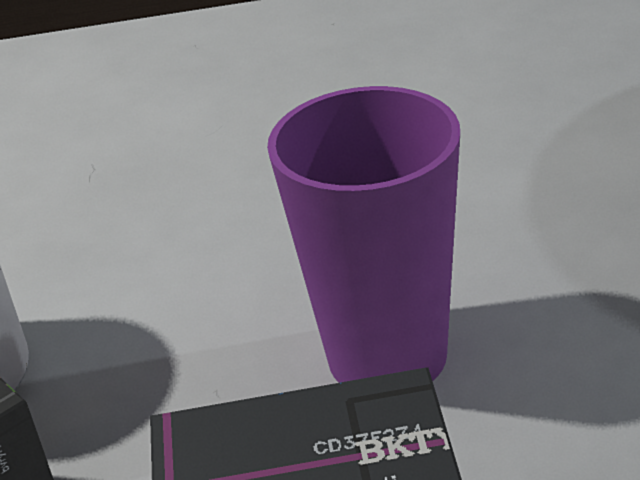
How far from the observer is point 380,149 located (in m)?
0.475

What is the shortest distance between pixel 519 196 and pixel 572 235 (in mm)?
38

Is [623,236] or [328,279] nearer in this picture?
[328,279]

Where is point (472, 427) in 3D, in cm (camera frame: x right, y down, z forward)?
(5.7, 7.0, 46.4)

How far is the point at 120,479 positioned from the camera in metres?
0.463

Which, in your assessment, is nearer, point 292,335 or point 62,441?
point 62,441

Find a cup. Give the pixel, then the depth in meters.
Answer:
(373, 230), 0.423 meters

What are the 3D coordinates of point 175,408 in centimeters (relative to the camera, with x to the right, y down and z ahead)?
(-5.7, 6.6, 49.1)

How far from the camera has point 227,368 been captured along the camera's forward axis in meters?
0.506

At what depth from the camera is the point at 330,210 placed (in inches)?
16.56

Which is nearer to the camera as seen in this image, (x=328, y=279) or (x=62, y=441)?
(x=328, y=279)

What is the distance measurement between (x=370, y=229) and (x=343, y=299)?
37mm

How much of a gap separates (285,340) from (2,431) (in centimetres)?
15.2

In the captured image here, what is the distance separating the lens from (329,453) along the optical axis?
0.279m

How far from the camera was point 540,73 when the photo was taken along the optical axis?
2.181ft

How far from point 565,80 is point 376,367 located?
9.92 inches

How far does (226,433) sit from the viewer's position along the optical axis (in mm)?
288

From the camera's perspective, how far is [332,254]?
1.429 feet
